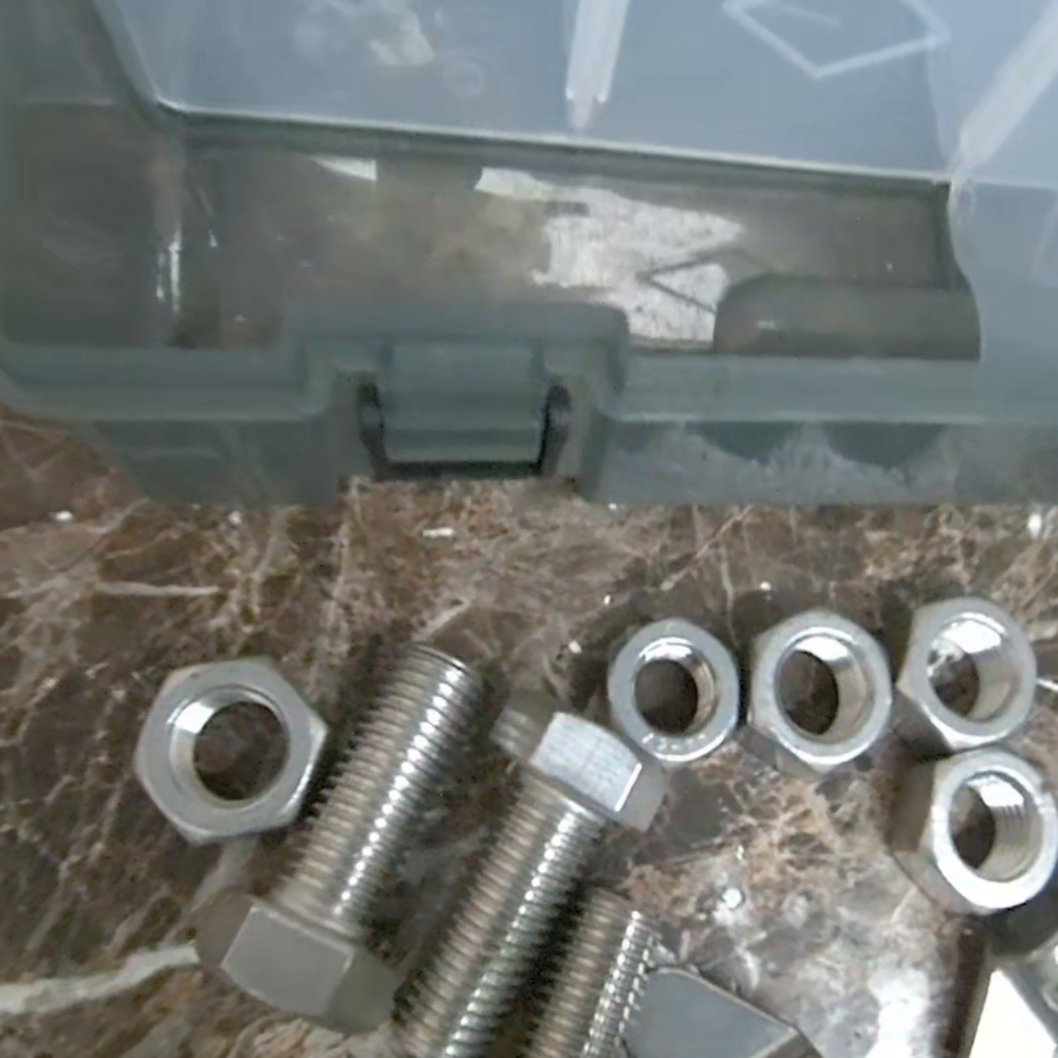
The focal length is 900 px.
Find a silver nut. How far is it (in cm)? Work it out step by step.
Location: (239, 684)
Edges: (165, 679), (292, 821)
Apparent size = sqrt((292 - 165)^2 + (821 - 679)^2) = 191 px
Real size: about 2.6 cm
Depth = focal length * real size / apparent size = 900 * 2.6 / 191 = 12.3 cm
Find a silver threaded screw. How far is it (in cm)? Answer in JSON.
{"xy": [584, 1010], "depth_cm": 13.0}
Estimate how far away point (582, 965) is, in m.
0.133
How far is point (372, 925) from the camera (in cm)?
12.7
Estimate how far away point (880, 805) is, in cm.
15.6
